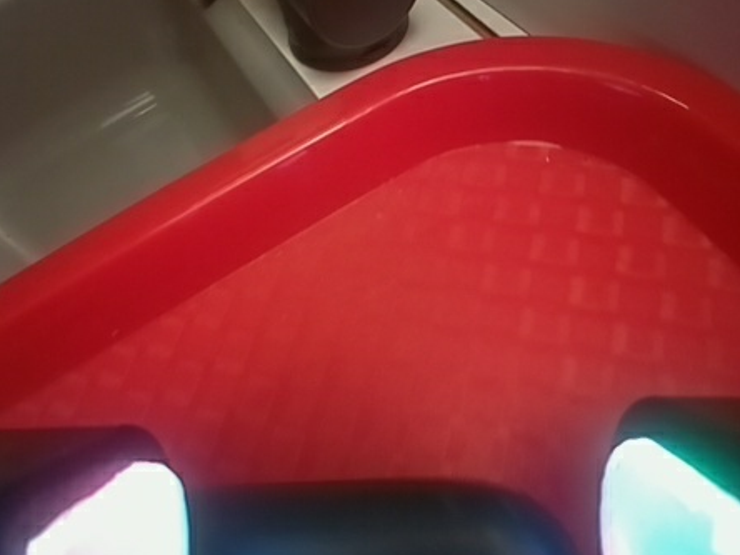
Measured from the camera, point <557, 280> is 11 centimeters away.
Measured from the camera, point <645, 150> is 11 centimeters away.
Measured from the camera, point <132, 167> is 21 centimeters away.
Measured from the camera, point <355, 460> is 10 centimeters away.
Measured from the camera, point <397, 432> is 10 centimeters away.
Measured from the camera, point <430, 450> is 10 centimeters away.
